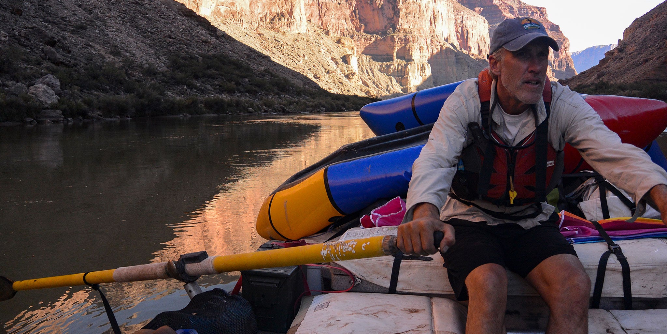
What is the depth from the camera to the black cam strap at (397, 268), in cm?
241.6
